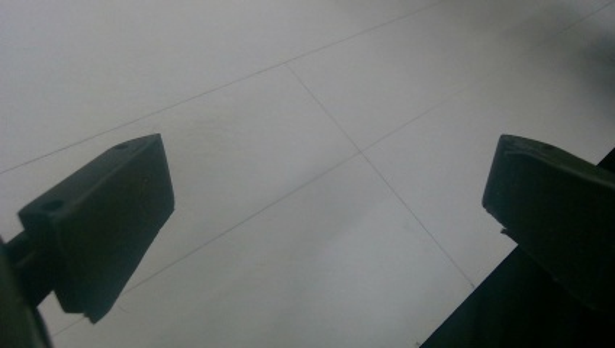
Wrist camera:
Question: Range to the point at 170,44, in cm?
Answer: 23.1 cm

Question: Need to know the nearer one: the point at 360,213 or the point at 113,192.
Answer: the point at 113,192

Question: Now determine: the point at 279,305 or the point at 498,266, which is farther from the camera?
Answer: the point at 498,266

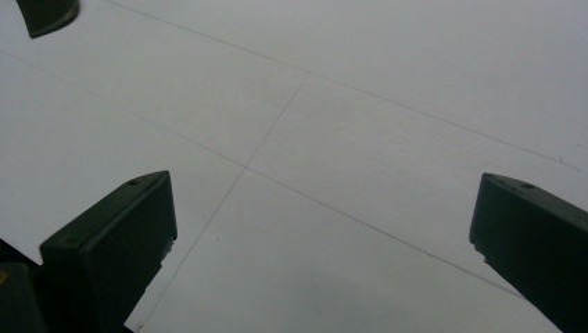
Question: Range to the point at 559,104, in cm?
Answer: 20.9 cm

Question: Need to know the nearer one: the point at 341,14 or the point at 232,150.
Answer: the point at 232,150

Question: Now determine: the point at 425,168 or the point at 186,314, which is farther from the camera?
Answer: the point at 425,168

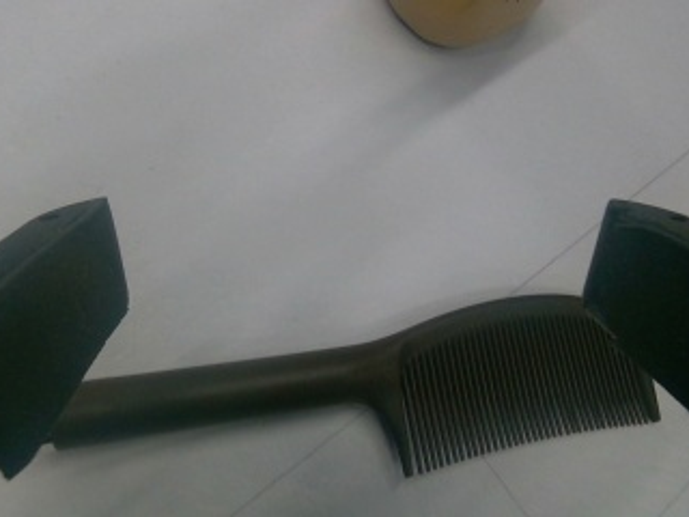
Question: Range to the point at 339,61, in cm?
Answer: 20.3 cm

Question: Need to know the nearer one: the point at 235,102 or the point at 662,115.
Answer: the point at 235,102

Question: Now determine: the point at 149,33 or the point at 634,255, which is farther from the camera?
Answer: the point at 149,33

